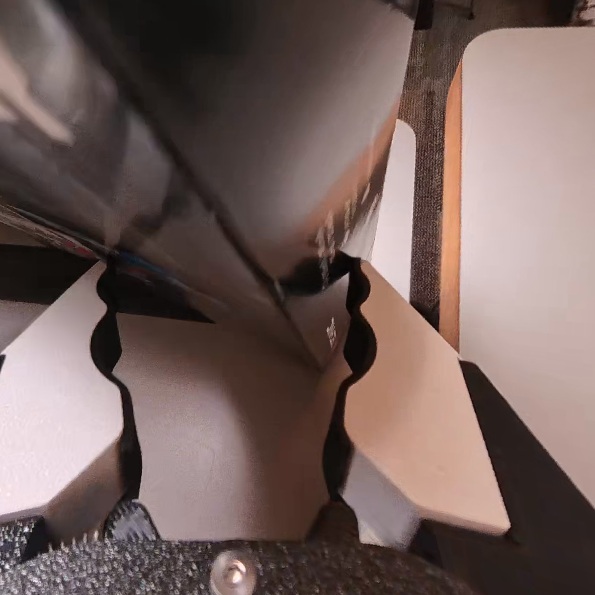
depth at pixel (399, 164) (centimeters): 31.0
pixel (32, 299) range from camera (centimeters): 27.1
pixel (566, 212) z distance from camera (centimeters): 21.1
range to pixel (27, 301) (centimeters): 27.1
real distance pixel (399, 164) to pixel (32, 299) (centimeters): 29.1
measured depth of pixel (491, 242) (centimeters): 20.6
